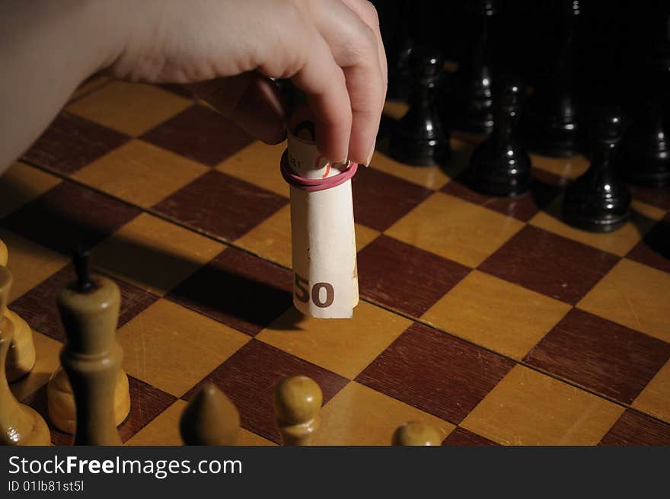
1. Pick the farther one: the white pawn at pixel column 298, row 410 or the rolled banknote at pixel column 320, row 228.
rolled banknote
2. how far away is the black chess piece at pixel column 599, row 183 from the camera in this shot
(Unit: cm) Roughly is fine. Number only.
70
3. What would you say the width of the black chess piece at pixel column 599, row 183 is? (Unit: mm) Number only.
24
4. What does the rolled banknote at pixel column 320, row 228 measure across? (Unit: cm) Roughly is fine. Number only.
2
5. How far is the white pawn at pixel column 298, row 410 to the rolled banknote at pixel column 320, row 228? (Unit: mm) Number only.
117
